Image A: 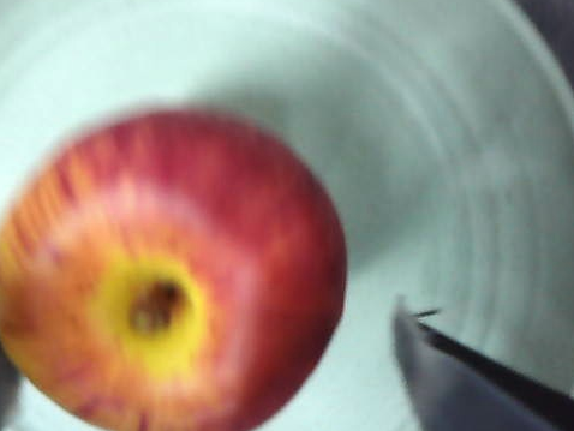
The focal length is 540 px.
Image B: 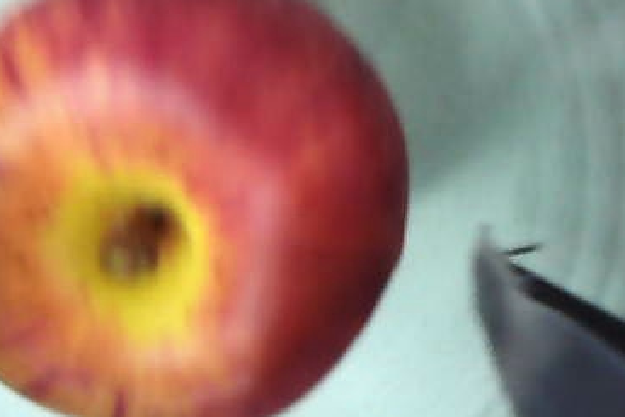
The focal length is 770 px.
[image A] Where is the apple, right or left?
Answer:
left
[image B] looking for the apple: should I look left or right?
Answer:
left
